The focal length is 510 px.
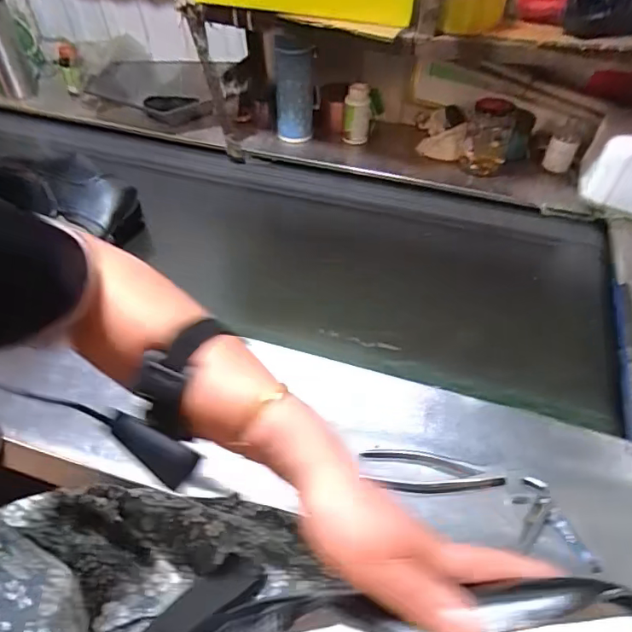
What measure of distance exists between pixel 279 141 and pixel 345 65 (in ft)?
0.639

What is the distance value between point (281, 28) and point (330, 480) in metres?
0.777

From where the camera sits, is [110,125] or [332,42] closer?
[332,42]

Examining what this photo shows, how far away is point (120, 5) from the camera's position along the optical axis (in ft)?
3.735

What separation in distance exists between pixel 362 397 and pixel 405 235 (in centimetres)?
39.6

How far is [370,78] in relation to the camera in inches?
43.20

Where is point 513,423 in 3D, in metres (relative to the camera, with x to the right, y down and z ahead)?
(0.225, 0.124, 0.576)

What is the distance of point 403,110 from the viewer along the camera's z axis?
1.143 metres

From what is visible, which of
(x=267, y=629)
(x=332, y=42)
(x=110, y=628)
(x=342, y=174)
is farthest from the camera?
(x=342, y=174)

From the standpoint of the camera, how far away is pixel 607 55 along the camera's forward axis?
749mm

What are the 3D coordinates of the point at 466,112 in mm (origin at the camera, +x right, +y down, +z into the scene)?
(317, -423, 1097)

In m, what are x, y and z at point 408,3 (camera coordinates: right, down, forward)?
(0.147, -0.493, 0.843)

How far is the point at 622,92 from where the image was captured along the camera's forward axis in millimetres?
926

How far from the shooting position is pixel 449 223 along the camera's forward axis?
922 millimetres

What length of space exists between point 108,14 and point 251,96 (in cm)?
37.8

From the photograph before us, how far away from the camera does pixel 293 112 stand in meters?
1.037

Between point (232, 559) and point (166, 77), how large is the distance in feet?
3.715

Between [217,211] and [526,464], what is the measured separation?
67.9 cm

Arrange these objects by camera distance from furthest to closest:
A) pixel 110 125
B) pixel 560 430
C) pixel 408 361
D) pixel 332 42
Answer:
pixel 110 125 > pixel 332 42 > pixel 408 361 > pixel 560 430

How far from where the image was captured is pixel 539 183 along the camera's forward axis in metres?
0.990

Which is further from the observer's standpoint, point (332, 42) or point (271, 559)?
point (332, 42)

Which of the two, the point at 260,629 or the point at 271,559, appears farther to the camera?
the point at 271,559

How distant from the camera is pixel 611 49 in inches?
29.03
